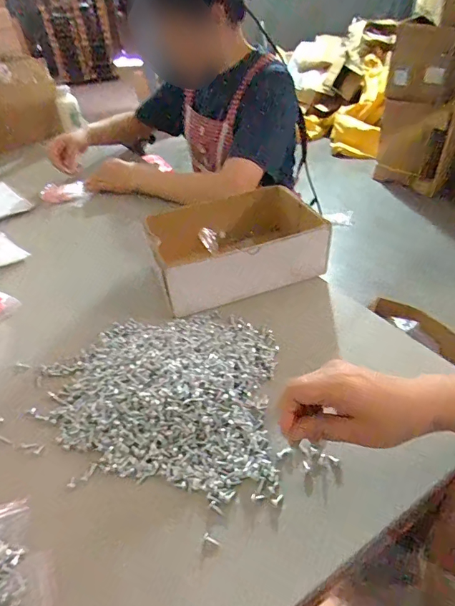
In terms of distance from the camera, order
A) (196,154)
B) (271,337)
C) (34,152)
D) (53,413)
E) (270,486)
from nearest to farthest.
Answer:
1. (270,486)
2. (53,413)
3. (271,337)
4. (196,154)
5. (34,152)

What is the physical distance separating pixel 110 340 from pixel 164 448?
196mm

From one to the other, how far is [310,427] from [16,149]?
132.0cm

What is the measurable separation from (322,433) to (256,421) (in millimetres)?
118

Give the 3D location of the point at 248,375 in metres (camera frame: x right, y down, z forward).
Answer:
(0.025, 0.084, 0.472)

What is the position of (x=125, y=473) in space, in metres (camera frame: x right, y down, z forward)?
(-0.099, 0.167, 0.404)

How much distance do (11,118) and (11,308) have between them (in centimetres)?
85.9

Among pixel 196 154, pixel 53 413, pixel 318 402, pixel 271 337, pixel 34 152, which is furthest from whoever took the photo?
pixel 34 152

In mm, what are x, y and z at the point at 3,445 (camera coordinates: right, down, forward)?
(-241, 153, 445)

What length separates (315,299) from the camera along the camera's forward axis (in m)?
0.65

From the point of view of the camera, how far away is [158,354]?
475mm

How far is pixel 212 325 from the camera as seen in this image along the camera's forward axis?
0.56 metres

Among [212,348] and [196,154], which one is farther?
[196,154]

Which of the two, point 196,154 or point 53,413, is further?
point 196,154

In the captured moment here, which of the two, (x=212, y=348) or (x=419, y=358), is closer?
(x=212, y=348)

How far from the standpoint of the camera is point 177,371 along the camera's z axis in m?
0.45

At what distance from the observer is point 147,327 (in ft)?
1.85

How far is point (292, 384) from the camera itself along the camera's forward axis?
1.078 ft

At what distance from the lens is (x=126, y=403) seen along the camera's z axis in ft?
1.42

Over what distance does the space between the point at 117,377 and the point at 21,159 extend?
1121 mm

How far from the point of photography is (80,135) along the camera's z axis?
3.447 feet

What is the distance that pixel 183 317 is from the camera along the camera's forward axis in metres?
0.58

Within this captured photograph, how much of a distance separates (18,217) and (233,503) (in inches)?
33.07
